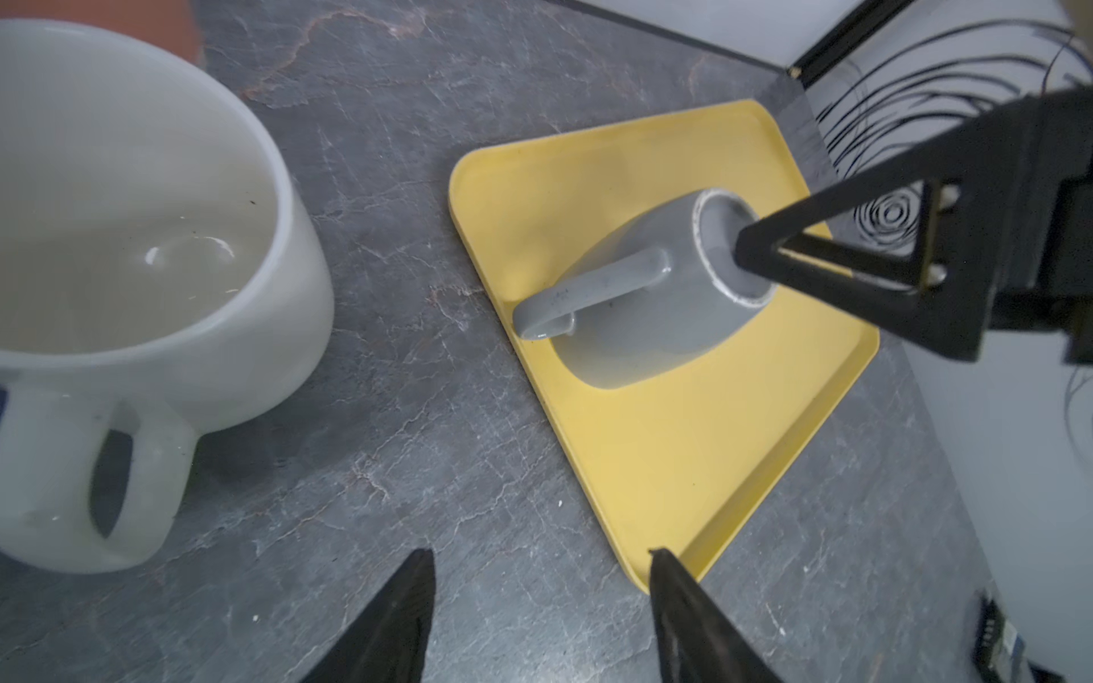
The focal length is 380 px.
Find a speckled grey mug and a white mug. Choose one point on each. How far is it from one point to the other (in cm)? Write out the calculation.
Speckled grey mug: at (654, 297), depth ≈ 16.8 cm
White mug: at (168, 297), depth ≈ 15.9 cm
Offset in the image plane ≈ 20.5 cm
Depth offset = 16.8 - 15.9 = 0.9 cm
Distance = sqrt(offset in the image plane^2 + depth offset^2) = sqrt(20.5^2 + 0.9^2) = 20.5 cm
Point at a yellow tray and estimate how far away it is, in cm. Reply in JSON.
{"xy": [681, 447], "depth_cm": 25.5}
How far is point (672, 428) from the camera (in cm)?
25.6
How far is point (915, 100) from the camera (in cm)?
45.1
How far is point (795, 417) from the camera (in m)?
0.316
